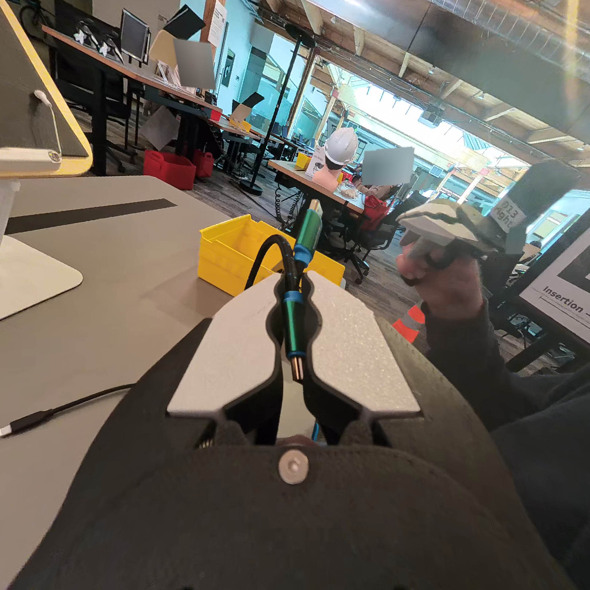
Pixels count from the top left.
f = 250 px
Operator: Which one is closer up, the surface at (131, 87) or the surface at (463, 14)?
Robot: the surface at (131, 87)
Operator: Determine the distance from the surface at (548, 531) to the surface at (131, 87).
Robot: 116.3 in
Operator: What distance is there between the surface at (463, 14) and the surface at (19, 531)?
Robot: 172.0 in
Operator: Estimate depth: the surface at (548, 531).
Robot: 7.9 in
Operator: How far away from the viewer does the surface at (19, 531) sit?
Robot: 7.4 in
Operator: Looking at this photo, what's the depth of the surface at (579, 129)?
Robot: 124.2 in
Operator: Estimate depth: the surface at (114, 219).
Robot: 21.9 in
Operator: Quick check: how far is the surface at (470, 308) from the surface at (579, 129)?
Robot: 192.2 in
